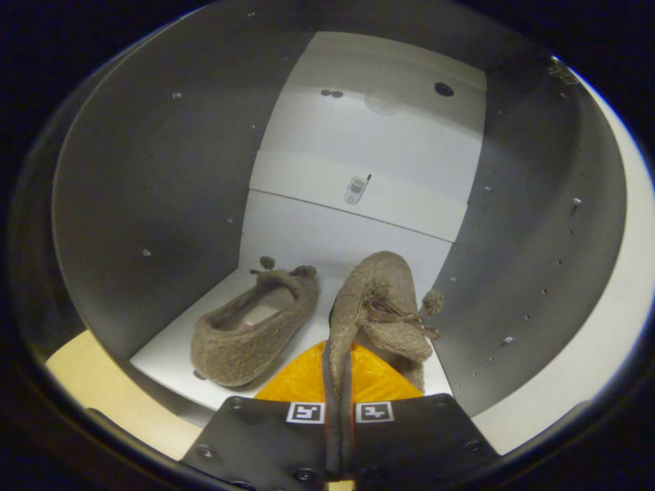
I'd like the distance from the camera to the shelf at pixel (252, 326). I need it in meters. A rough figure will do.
0.15
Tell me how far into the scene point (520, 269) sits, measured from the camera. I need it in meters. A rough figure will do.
0.16
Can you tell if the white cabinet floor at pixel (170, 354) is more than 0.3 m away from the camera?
No
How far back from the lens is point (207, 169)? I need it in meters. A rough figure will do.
0.21
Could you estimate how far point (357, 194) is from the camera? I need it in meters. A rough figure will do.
0.32
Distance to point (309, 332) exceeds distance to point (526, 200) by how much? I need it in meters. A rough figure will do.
0.09
